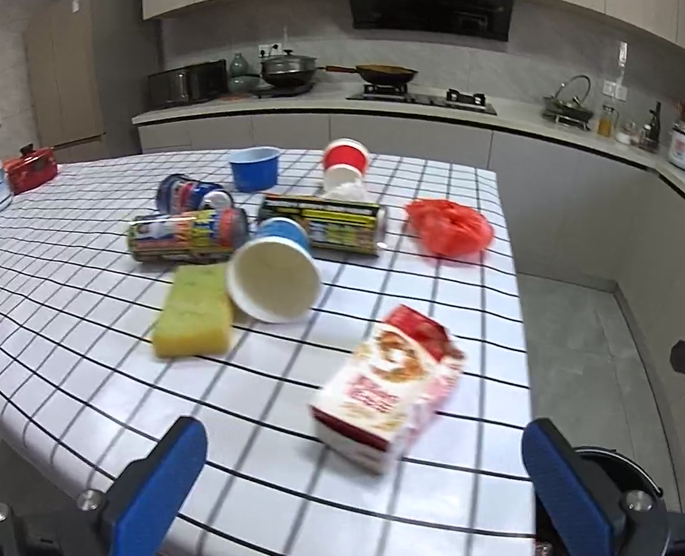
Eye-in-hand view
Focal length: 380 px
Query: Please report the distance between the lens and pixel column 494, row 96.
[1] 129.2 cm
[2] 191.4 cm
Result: 2
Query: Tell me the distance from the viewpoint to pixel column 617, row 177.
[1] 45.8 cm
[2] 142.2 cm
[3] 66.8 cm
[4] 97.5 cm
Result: 2
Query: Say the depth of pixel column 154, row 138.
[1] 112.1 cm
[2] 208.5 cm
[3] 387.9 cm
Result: 2
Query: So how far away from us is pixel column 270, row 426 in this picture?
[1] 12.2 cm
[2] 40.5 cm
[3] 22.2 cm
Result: 3
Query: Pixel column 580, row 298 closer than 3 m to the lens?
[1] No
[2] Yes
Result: 2
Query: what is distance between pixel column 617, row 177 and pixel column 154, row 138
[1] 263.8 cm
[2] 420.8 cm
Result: 1
